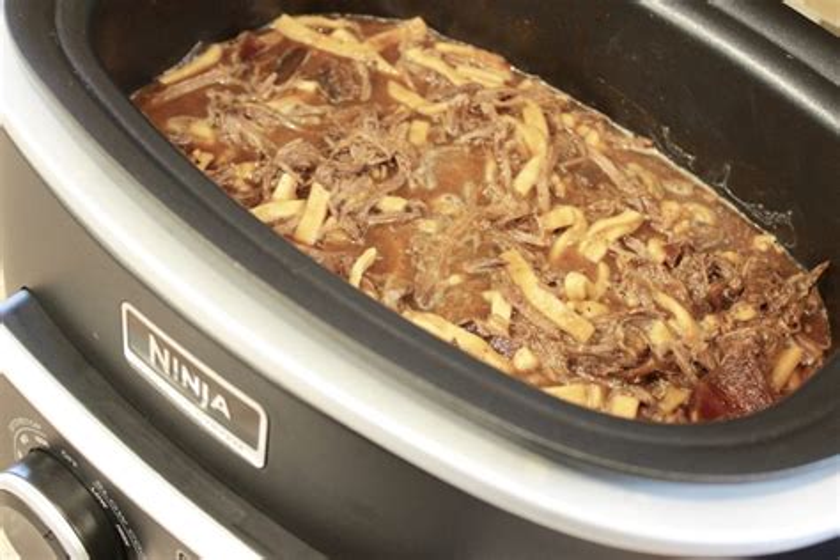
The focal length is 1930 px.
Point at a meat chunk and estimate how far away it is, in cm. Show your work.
Location: (734, 383)
Endpoints: (707, 419), (761, 346)
Size in the image = √((761 - 707)² + (419 - 346)²) = 91 px
Real size ≈ 3.4 cm
Distance = focal length · real size / size in the image = 1930 · 3.4 / 91 = 72.1 cm
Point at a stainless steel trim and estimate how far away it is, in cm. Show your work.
Location: (186, 403)
Endpoints: (123, 323), (264, 456)
Size in the image = √((264 - 123)² + (456 - 323)²) = 194 px
Real size ≈ 6.8 cm
Distance = focal length · real size / size in the image = 1930 · 6.8 / 194 = 67.6 cm
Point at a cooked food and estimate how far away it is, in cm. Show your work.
Location: (500, 213)
Endpoints: (181, 64), (814, 367)
Size in the image = √((814 - 181)² + (367 - 64)²) = 702 px
Real size ≈ 29.1 cm
Distance = focal length · real size / size in the image = 1930 · 29.1 / 702 = 80.0 cm
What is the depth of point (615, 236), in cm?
80.1
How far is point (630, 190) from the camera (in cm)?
82.9
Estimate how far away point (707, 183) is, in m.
0.840
